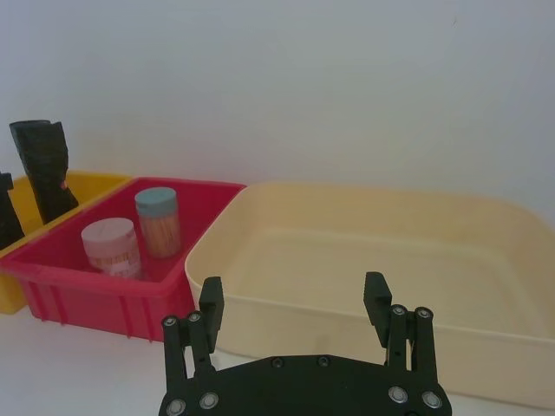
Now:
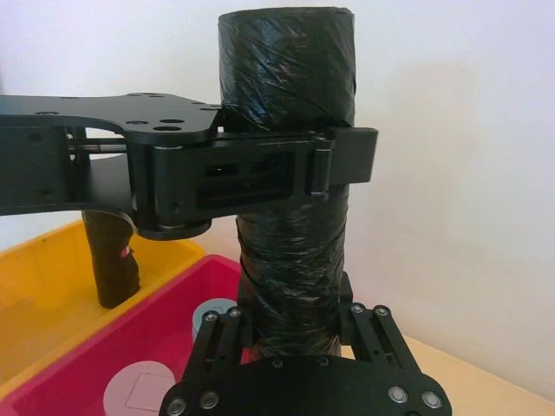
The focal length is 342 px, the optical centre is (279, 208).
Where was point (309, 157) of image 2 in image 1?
moved
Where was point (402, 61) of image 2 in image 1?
out of view
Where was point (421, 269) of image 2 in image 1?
[295, 141]
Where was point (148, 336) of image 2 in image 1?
hidden
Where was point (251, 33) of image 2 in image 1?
out of view
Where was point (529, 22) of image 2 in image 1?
out of view
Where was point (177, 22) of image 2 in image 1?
out of view
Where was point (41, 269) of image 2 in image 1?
out of view
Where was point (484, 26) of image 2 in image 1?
out of view
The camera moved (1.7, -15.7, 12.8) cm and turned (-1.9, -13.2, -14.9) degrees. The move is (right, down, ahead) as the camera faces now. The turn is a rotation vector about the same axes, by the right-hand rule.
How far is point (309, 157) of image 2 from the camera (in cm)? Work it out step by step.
Match in image 1: it moved, so can't triangulate
Depth ~ 10.6 cm
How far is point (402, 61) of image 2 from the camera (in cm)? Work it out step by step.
Match in image 1: out of view, so can't triangulate
Depth ~ 30.0 cm
